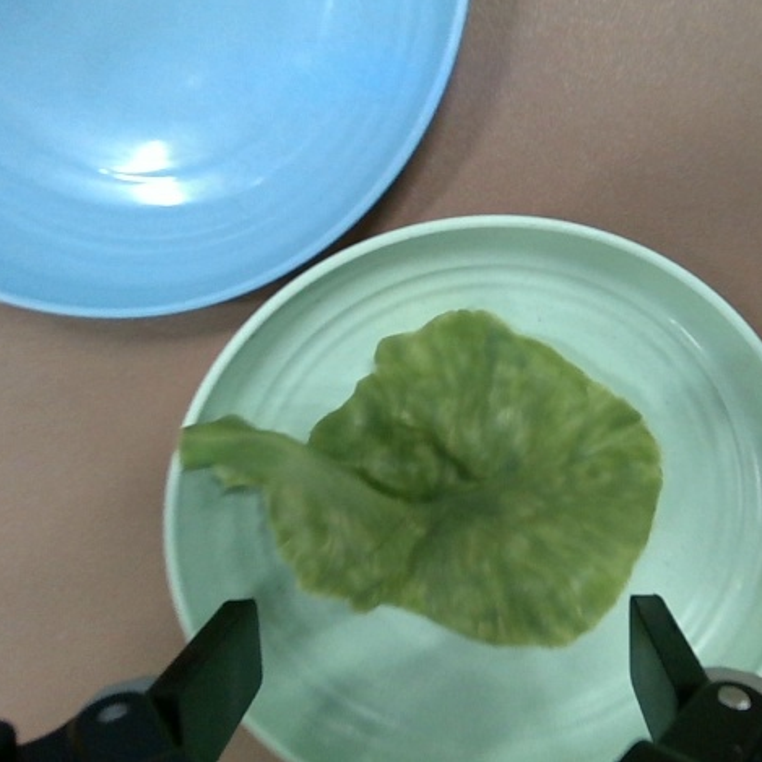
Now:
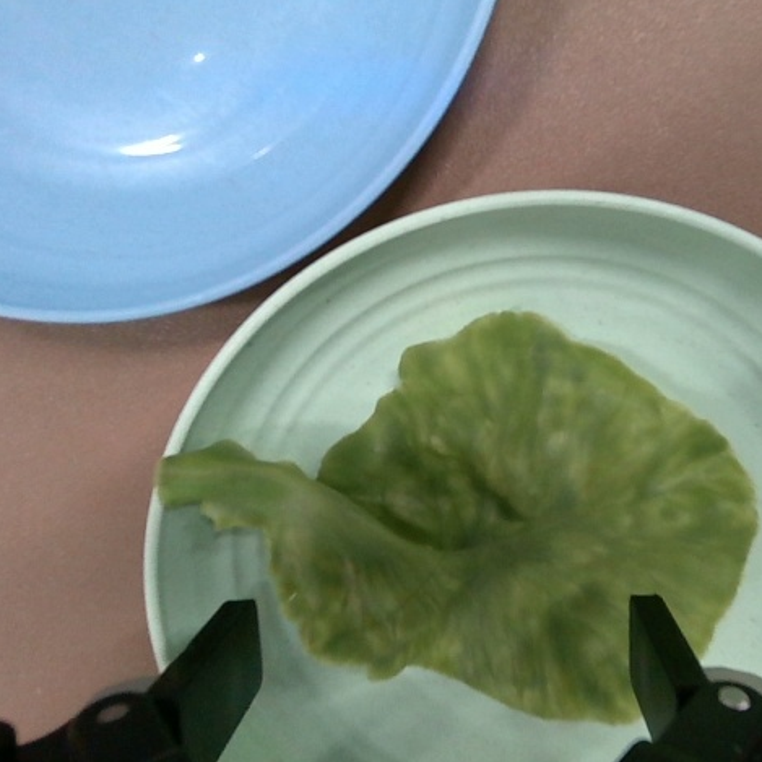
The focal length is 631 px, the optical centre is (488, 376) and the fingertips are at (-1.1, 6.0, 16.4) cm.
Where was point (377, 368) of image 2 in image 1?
[357, 355]
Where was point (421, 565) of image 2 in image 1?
[393, 515]
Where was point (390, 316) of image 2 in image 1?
[368, 313]
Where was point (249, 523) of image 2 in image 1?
[252, 482]
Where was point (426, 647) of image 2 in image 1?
[397, 588]
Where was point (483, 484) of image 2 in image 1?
[444, 451]
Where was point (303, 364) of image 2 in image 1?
[295, 352]
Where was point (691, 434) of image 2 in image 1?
[611, 409]
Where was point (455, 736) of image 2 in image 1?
[422, 665]
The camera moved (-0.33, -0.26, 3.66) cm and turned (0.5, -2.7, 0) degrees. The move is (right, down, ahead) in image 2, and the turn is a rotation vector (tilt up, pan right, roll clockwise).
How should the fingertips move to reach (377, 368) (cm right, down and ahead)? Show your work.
Match in image 1: (357, 355)
Lens distortion: small, but the parallax is too slight for a reliable depth
Estimated depth ≈ 16.0 cm
Right of the camera = (x - centre x) * depth / focal length = (377 - 488) * 16.0 / 631 = -2.8 cm
Down from the camera = (y - centre y) * depth / focal length = (368 - 376) * 16.0 / 631 = -0.2 cm
Offset = (right, down, depth) - fingertips = (-2.8, -0.2, 16.0) - (-1.1, 6.0, 16.4) = (-1.7, -6.2, -0.4) cm
Would closing now pinch that exact spot? no
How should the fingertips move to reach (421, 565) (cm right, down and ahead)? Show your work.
Match in image 1: (393, 515)
Lens distortion: small
Without the rotation = (393, 515) rotated by (-0.5, 2.7, 0) degrees = (423, 520)
Shift in y = 520 - 565 = -45 px
Pixels from centre = 520 - 376 = 144 px
Depth = (focal length * move down - pixels from centre * move ahead) / shift = (631 * (-0.26) - 144 * 3.66) / (-45) = (-164.06 - 527.04) / (-45) = -691.1 / (-45) = 15.4 cm
Right of the camera = (x - centre x) * depth / focal length = (421 - 488) * 15.4 / 631 = -1.6 cm
Down from the camera = (y - centre y) * depth / focal length = (565 - 376) * 15.4 / 631 = 4.6 cm
Offset = (right, down, depth) - fingertips = (-1.6, 4.6, 15.4) - (-1.1, 6.0, 16.4) = (-0.5, -1.4, -1.0) cm
Would closing now pinch that exact spot? maybe
